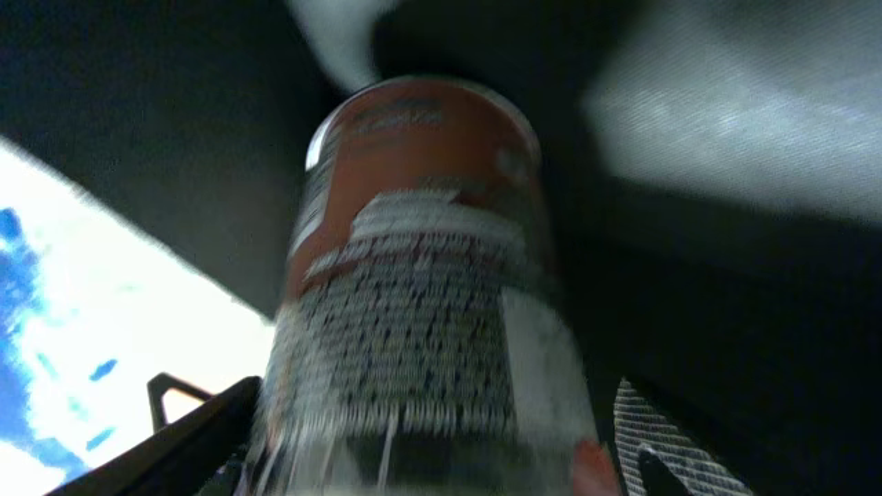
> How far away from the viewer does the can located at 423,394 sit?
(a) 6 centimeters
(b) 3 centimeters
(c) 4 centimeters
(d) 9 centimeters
(a)
